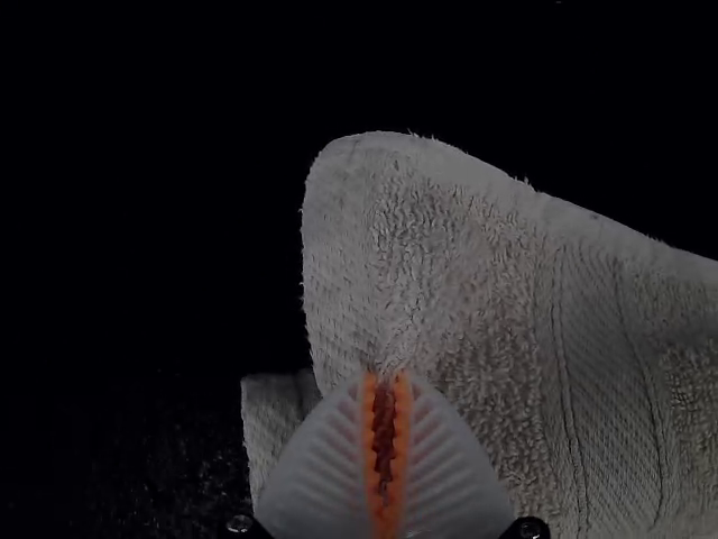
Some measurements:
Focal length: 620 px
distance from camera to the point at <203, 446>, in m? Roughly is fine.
About 0.18 metres from the camera.
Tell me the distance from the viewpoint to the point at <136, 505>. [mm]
178 millimetres, roughly.
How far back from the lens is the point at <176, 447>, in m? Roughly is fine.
The point at <176, 447> sits about 0.18 metres away.
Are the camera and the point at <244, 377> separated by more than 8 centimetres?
yes
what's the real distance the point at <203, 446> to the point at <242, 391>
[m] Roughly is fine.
Close to 0.02 metres.
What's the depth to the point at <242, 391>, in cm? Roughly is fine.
Looks like 18 centimetres.
